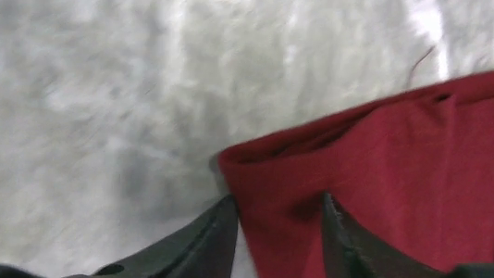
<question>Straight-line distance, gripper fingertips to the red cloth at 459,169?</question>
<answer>9.6 centimetres</answer>
